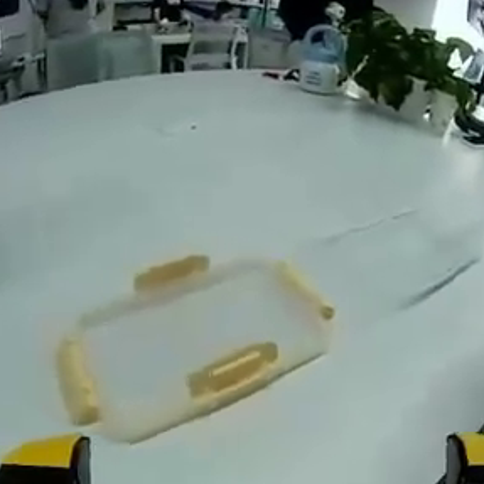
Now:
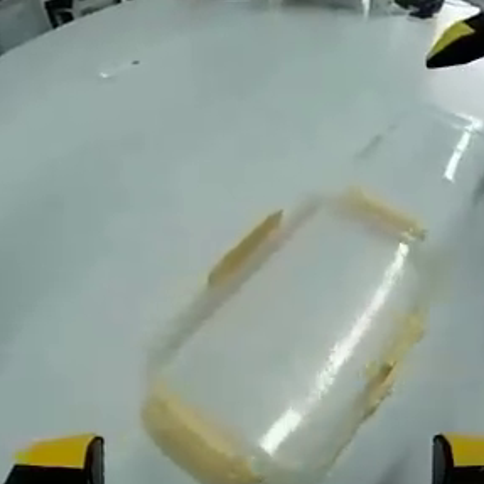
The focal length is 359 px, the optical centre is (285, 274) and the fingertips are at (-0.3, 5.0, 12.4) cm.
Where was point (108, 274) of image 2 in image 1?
[87, 265]
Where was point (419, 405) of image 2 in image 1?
[242, 429]
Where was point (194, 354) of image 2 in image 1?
[109, 332]
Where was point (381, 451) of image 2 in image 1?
[194, 446]
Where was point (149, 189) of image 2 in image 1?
[146, 222]
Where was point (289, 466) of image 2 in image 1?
[125, 424]
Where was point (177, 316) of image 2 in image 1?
[112, 304]
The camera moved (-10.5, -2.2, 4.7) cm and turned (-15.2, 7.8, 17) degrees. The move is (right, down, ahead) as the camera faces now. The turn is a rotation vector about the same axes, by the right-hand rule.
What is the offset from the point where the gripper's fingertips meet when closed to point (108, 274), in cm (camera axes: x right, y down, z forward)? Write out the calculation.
In image 1: (87, 265)
Lens distortion: too large to triangulate
Estimated depth ≈ 21.4 cm
Right of the camera ≈ -11.5 cm
Down from the camera ≈ 0.0 cm
From the fingertips = (right, down, depth) − fingertips = (-11.5, 0.0, 21.4) − (-0.3, 5.0, 12.4) = (-11.2, -5.0, 9.0) cm
Is that point where the fingertips would close? no
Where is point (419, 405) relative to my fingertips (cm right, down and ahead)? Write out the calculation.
In image 1: (242, 429)
Lens distortion: large, but it mostly cancels out here
Without the rotation = (242, 429) rotated by (15.2, -7.8, -17) degrees = (228, 340)
Parallax in x = 228 − 419 = -191 px
Pixels from centre = 228 − 285 = -57 px
Depth = (focal length × move right − pixels from centre × move ahead) ÷ parallax = (359 × (-10.5) − (-57) × 4.7) ÷ (-191) = (-3769.5 − (-267.9)) ÷ (-191) = -3501.6 ÷ (-191) = 18.3 cm
Right of the camera ≈ 7.6 cm
Down from the camera ≈ 7.4 cm
From the fingertips = (right, down, depth) − fingertips = (7.6, 7.4, 18.3) − (-0.3, 5.0, 12.4) = (7.9, 2.4, 5.9) cm
Is that point where the fingertips would close? no
